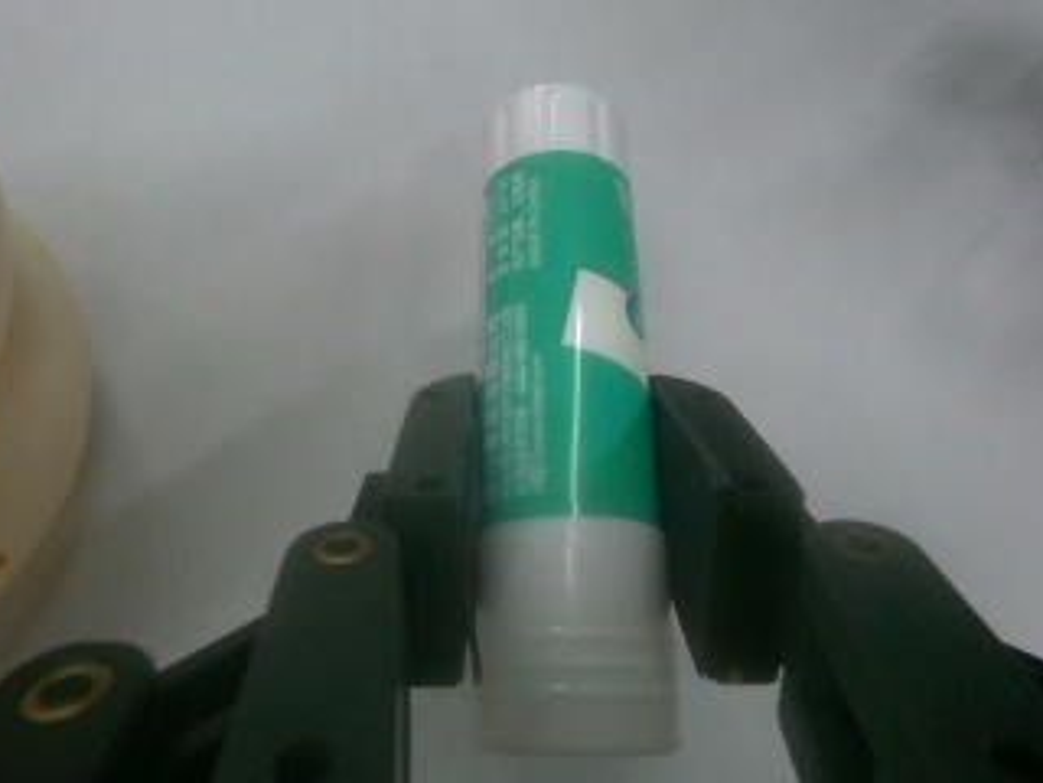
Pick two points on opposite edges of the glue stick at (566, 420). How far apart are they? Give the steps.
Physical span: about 2.0 cm
Opposite edges: (482, 425), (651, 416)
Apparent span = sqrt((651 - 482)^2 + (425 - 416)^2) = 169 px
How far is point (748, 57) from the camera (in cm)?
21.0
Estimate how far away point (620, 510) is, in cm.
7.7
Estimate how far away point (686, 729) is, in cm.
12.6
